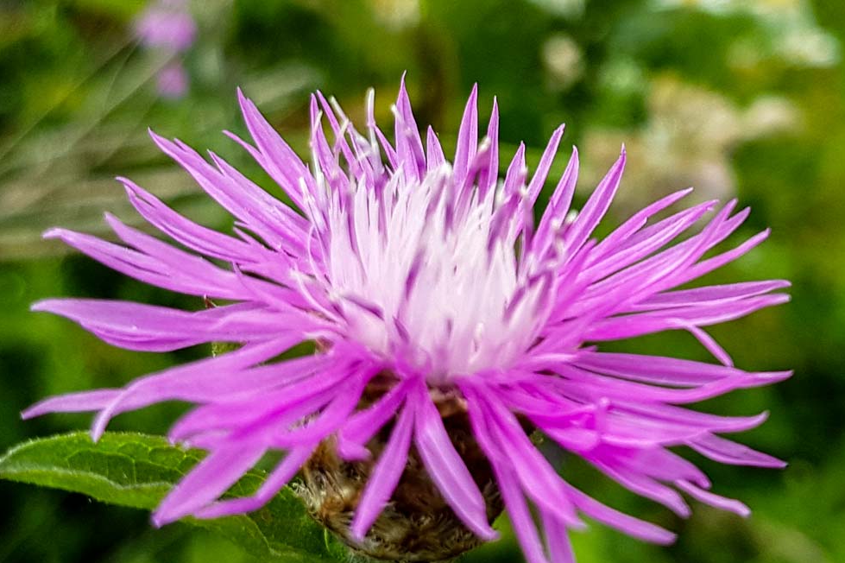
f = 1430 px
How far is the knapweed flower head at (430, 336) from where the picture was taken?
Approx. 0.08 metres

distance from camera to the green leaf at (155, 478)?
Approx. 0.08 metres

Is distance camera to pixel (246, 440) smaller than 0.031 metres?
Nope

I'd like the distance from the camera to pixel (337, 496).
Approx. 0.08 metres

I'm wondering how far the knapweed flower head at (430, 336) is from the green leaf at (155, 478).
Approx. 0.02 metres

